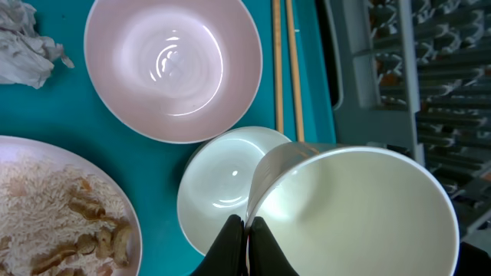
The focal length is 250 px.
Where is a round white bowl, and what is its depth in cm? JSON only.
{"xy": [215, 192], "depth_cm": 24.4}
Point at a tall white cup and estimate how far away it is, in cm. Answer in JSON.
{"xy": [360, 207], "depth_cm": 12.8}
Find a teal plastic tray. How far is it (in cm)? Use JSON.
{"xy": [54, 107], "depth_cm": 18.5}
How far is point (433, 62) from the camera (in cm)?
33.2
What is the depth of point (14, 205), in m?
0.175
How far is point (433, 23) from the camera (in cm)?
31.7
